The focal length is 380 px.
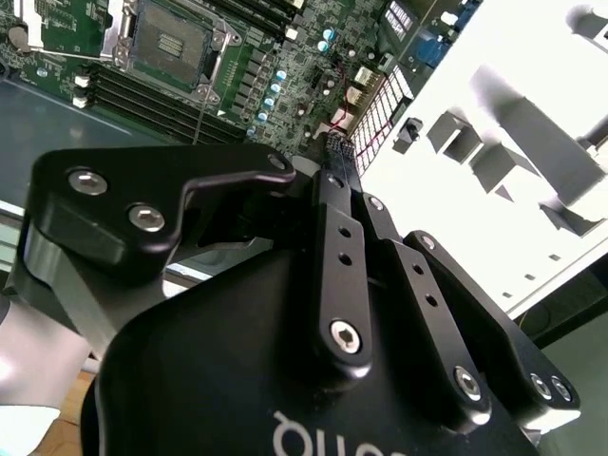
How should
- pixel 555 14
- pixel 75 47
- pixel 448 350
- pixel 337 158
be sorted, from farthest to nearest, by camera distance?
pixel 75 47 > pixel 555 14 > pixel 337 158 > pixel 448 350

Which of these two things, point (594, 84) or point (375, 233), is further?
point (594, 84)

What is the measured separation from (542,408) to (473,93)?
31.5 cm

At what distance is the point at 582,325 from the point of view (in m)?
1.734

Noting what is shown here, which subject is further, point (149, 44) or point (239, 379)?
point (149, 44)

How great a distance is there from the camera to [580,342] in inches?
67.77

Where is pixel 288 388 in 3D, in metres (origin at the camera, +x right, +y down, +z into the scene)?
(-0.002, 0.028, 0.065)

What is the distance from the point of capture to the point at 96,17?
300mm

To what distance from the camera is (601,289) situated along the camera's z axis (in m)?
1.612

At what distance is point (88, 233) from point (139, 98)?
1.026 ft

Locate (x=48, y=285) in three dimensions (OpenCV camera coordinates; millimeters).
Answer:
(-57, 13, 83)

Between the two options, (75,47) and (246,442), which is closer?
(246,442)

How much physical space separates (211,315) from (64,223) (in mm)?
33

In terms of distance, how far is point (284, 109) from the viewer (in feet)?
1.116

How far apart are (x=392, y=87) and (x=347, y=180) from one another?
148 millimetres

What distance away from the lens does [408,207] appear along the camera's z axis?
424mm

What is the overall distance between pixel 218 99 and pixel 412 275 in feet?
0.945

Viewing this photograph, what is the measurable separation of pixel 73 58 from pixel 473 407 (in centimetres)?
38.4

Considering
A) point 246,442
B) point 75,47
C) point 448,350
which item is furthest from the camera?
point 75,47

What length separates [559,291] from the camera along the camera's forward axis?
1631mm

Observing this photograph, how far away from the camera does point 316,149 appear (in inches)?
6.50

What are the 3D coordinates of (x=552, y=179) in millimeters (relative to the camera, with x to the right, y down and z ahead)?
(179, -34, 266)

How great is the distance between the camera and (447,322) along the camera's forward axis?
89mm
